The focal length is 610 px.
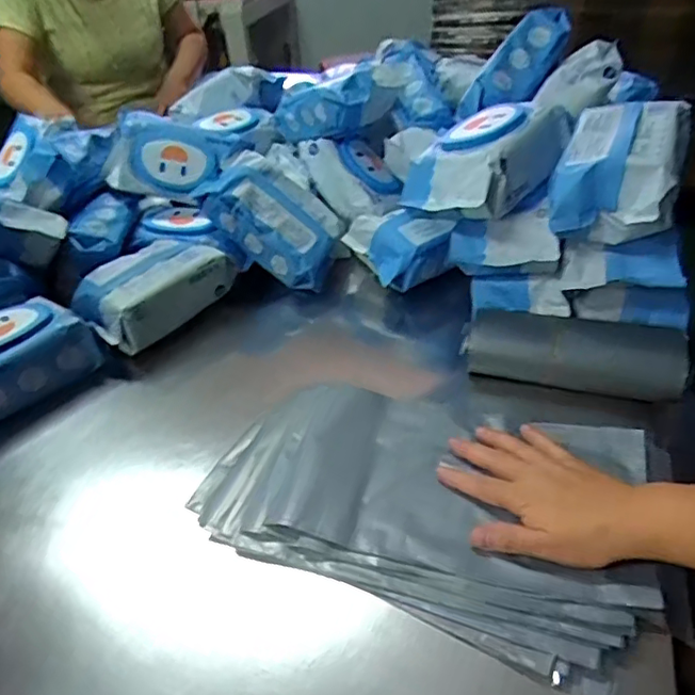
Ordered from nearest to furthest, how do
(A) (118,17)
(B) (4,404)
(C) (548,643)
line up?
(C) (548,643), (B) (4,404), (A) (118,17)

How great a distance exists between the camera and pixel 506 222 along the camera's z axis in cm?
61.7

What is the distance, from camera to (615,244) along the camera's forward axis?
1.873ft

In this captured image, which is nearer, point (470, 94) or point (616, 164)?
point (616, 164)

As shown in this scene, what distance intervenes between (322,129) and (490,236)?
13.14 inches

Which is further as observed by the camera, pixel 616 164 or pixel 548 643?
pixel 616 164

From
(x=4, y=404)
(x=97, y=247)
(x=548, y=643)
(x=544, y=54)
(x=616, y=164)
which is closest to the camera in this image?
(x=548, y=643)

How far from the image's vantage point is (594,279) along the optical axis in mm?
618

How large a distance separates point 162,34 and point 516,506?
130.4cm

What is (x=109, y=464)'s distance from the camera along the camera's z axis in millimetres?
690

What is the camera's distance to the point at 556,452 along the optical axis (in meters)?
0.520

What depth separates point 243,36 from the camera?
7.898 ft

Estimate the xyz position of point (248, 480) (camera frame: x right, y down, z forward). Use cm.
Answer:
(-8.8, 11.9, 54.2)

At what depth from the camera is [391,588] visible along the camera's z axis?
453mm

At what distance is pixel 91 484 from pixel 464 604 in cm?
44.7

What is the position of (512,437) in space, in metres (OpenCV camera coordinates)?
(0.147, 0.080, 0.540)

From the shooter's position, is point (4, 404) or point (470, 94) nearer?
point (4, 404)

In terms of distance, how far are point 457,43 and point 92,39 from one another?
1.242m

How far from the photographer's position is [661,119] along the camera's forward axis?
57.1 cm

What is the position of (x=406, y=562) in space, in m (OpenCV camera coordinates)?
(0.046, 0.166, 0.468)

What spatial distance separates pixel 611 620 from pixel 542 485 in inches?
4.07

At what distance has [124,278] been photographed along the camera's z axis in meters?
0.704

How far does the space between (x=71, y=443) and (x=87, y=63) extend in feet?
3.130
